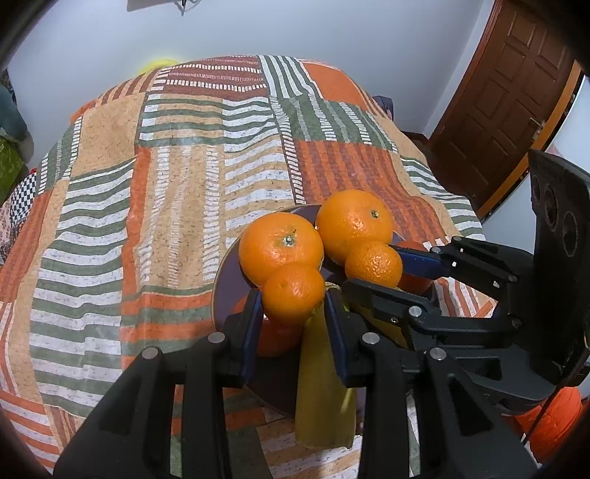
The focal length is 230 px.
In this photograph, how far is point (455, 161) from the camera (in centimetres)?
153.2

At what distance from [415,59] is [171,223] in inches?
69.36

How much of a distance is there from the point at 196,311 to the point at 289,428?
0.112 metres

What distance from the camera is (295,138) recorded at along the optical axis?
27.8 cm

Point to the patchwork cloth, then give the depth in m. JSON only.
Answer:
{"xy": [177, 177], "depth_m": 0.227}

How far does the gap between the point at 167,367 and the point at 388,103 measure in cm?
144.3

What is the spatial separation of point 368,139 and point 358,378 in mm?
339

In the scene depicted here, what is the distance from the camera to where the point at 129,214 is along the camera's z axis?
19.2 centimetres

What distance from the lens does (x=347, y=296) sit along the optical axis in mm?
132

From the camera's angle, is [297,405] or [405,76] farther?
[405,76]

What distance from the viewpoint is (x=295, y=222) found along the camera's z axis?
162 millimetres

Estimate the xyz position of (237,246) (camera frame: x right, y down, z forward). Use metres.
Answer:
(-0.048, 0.007, 0.181)

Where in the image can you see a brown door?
(505, 96)

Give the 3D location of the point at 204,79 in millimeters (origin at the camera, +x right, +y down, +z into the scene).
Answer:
(-155, -266, 290)

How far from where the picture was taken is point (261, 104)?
11.94 inches

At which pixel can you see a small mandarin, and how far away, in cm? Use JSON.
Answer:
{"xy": [294, 293], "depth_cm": 10.7}

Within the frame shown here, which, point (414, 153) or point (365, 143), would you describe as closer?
point (365, 143)

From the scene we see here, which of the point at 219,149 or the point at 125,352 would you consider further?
the point at 219,149

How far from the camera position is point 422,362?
0.064 meters

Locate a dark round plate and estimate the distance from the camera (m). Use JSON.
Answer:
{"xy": [227, 286], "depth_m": 0.163}

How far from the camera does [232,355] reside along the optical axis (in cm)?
7.1
